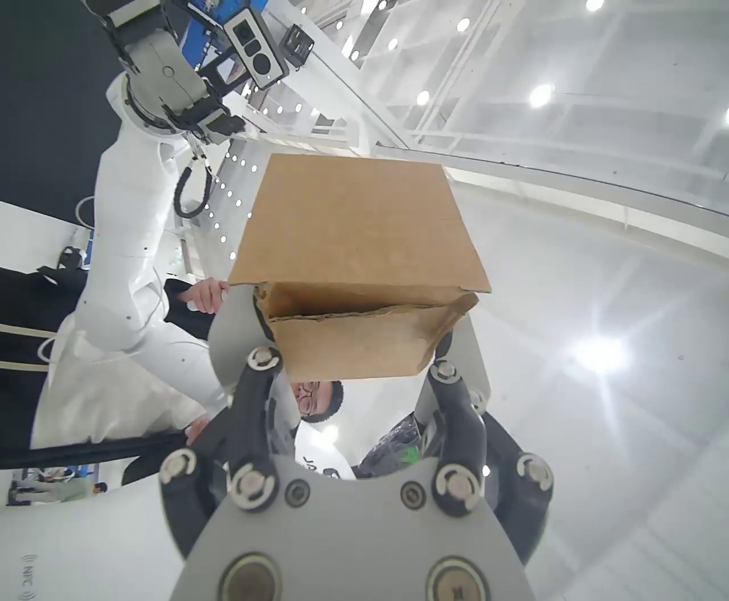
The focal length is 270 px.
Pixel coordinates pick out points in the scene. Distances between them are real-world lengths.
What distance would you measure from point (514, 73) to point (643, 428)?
7.566 meters

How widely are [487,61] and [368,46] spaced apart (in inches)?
185.72

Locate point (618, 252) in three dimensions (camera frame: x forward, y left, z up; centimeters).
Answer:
(425.0, -436.5, 83.5)

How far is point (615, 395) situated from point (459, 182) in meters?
5.407

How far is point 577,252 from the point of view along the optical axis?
4650 mm

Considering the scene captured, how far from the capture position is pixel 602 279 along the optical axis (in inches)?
170.19

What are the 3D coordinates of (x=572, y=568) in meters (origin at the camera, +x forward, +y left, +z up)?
(3.666, -3.335, -4.069)

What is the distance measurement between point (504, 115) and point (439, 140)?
5.903 feet

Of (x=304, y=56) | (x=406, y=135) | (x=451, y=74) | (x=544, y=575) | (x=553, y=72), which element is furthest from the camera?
(x=406, y=135)

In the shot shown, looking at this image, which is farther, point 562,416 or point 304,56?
point 304,56

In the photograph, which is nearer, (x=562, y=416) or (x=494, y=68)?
(x=562, y=416)

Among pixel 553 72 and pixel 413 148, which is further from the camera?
pixel 413 148

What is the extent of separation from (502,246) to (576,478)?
4.262 meters

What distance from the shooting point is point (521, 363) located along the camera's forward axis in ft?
15.788

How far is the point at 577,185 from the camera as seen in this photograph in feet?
15.198

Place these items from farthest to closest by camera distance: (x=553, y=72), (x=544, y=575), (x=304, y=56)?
(x=304, y=56) > (x=553, y=72) > (x=544, y=575)

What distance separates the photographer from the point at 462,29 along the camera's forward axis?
6.736m

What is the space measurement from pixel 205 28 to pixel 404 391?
27.785ft

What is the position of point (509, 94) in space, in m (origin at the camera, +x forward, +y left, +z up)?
(6.024, -3.597, 4.886)

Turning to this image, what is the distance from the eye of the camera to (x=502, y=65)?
6.142m

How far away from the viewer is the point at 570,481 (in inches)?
155.55

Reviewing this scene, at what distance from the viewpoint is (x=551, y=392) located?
173.79 inches

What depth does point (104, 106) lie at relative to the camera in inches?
28.75
